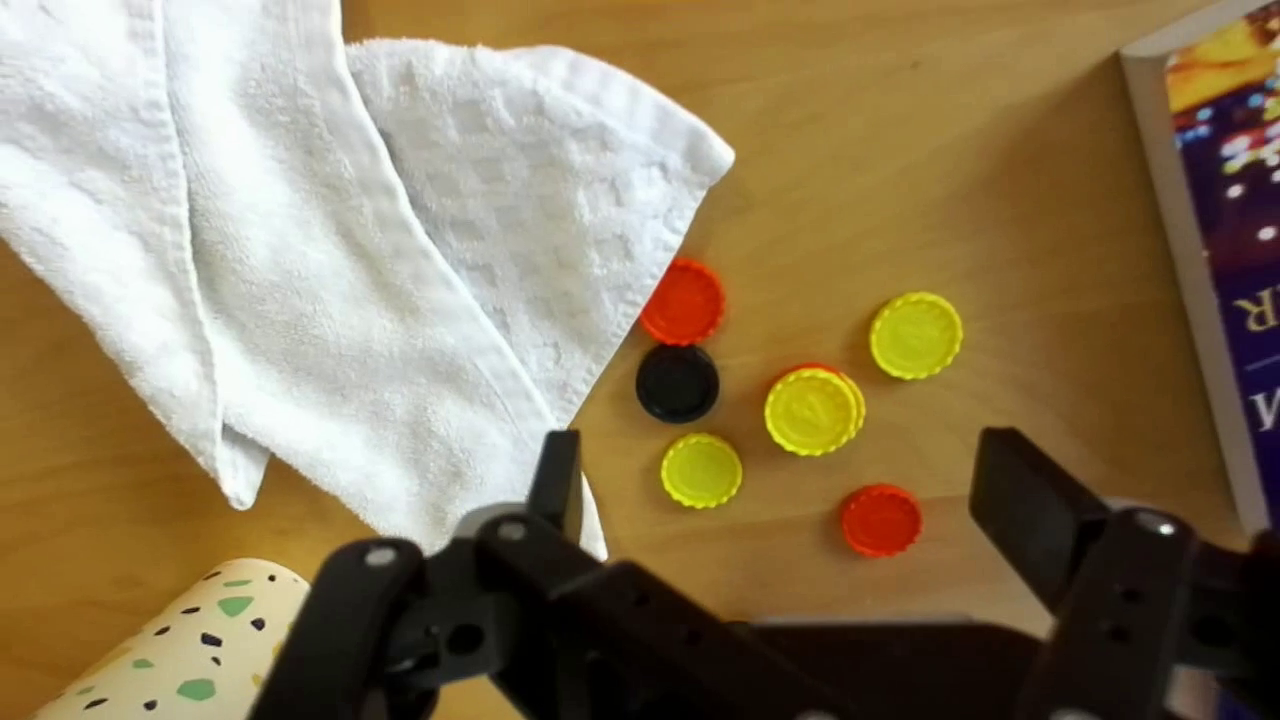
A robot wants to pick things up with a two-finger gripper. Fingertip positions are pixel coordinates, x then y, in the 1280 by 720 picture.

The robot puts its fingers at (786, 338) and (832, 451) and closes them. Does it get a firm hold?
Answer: Yes

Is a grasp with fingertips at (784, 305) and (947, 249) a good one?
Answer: No

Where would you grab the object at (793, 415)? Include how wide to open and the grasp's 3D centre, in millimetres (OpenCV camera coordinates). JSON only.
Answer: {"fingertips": [[737, 415], [888, 375]], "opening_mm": 57, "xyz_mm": [61, 11, 272]}

